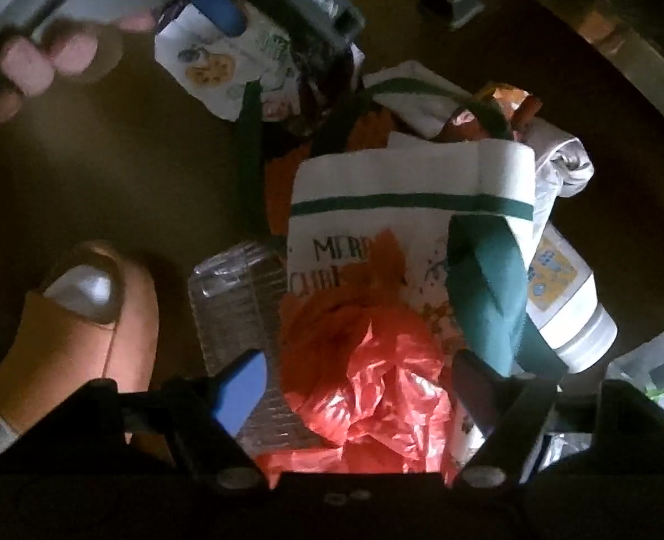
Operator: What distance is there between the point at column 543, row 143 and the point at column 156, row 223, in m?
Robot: 0.270 metres
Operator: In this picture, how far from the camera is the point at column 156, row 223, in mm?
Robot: 294 millimetres
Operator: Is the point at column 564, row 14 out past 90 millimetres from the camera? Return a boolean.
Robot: True
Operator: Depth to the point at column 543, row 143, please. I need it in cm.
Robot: 20.3 centimetres
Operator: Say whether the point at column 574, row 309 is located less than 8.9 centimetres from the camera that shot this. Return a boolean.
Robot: False
